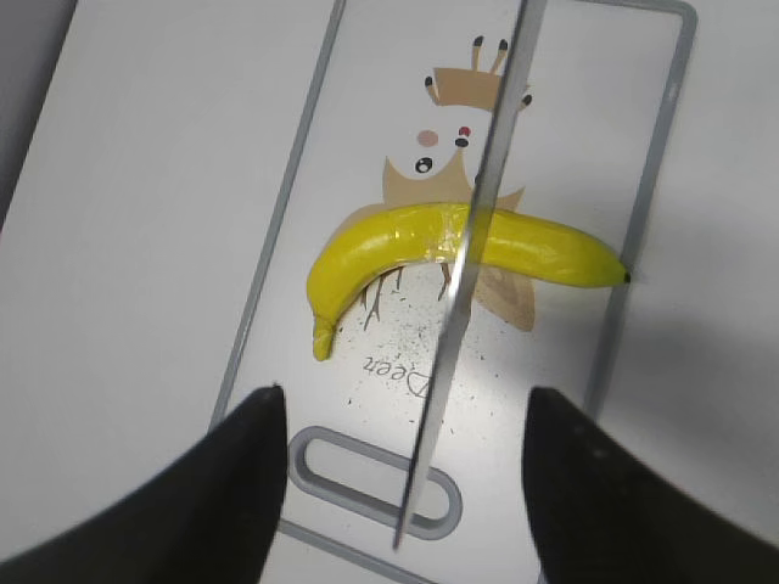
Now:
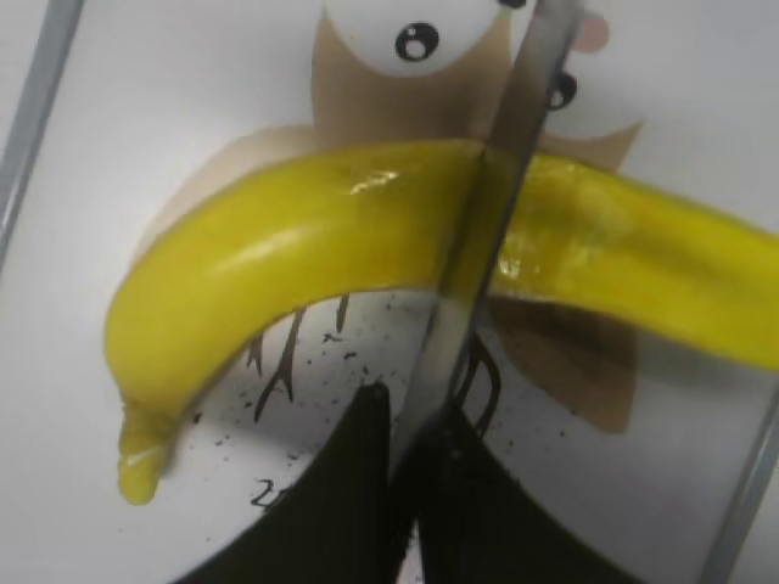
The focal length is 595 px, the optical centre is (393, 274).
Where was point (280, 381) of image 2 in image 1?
[374, 312]
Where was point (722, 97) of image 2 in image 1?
[564, 172]
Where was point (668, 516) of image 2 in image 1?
[562, 374]
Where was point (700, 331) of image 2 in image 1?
[533, 266]
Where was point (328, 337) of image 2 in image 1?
[393, 292]
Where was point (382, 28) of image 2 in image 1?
[410, 161]
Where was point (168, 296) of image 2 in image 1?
[326, 264]
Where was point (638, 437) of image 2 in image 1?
[540, 333]
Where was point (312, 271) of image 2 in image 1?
[375, 251]
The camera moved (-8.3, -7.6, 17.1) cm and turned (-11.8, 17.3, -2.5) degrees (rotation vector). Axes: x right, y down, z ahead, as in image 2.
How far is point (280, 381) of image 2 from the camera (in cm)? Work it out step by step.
In image 1: (374, 312)
Lens distortion: small
Corrected for the turn = (374, 312) rotated by (11.8, -17.3, 2.5) degrees = (186, 181)
Disparity in y = 181 - 381 = -200 px
Pixels from centre = 181 - 274 = -93 px
Depth = (focal length * move down - pixels from centre * move ahead) / disparity = (595 * (-7.6) - (-93) * 17.1) / (-200) = (-4522 - (-1590.3)) / (-200) = -2931.7 / (-200) = 14.7 cm
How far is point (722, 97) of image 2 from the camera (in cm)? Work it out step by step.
In image 1: (564, 172)
Lens distortion: small
Corrected for the turn = (564, 172) rotated by (11.8, -17.3, 2.5) degrees = (391, 50)
Disparity in x = 391 - 722 = -331 px
Pixels from centre = 391 - 393 = -2 px
Depth = (focal length * move right - pixels from centre * move ahead) / disparity = (595 * (-8.3) - (-2) * 17.1) / (-331) = (-4938.5 - (-34.2)) / (-331) = -4904.3 / (-331) = 14.8 cm
